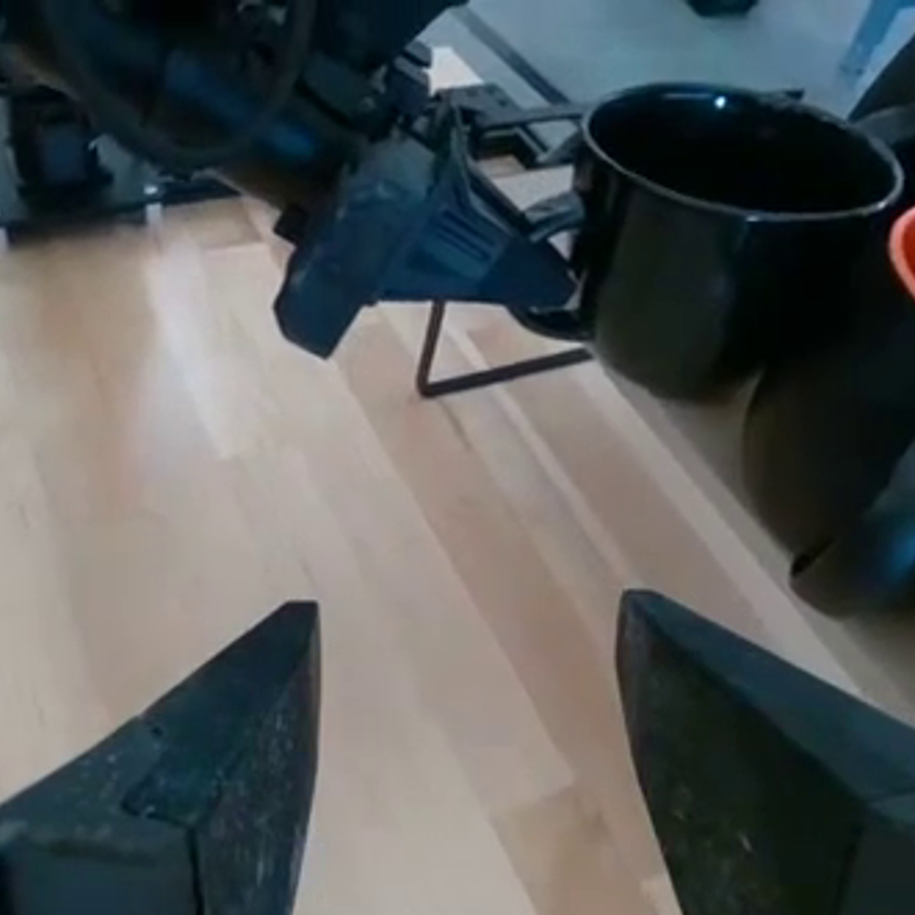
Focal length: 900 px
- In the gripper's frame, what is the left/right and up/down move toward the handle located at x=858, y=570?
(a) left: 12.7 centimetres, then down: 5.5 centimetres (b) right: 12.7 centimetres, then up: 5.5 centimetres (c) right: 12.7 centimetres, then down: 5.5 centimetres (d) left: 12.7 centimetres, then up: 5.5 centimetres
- (c)
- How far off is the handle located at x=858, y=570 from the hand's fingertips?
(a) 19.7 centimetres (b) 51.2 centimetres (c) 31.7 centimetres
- (a)
